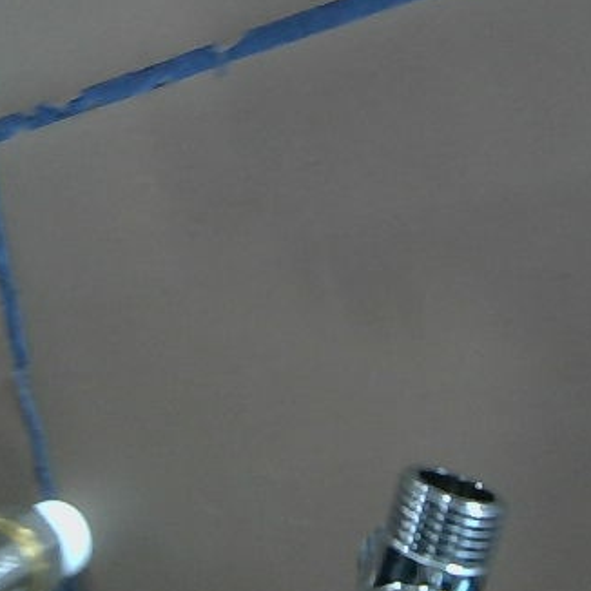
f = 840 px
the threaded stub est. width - 1.8 cm
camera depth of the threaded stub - 13.8 cm
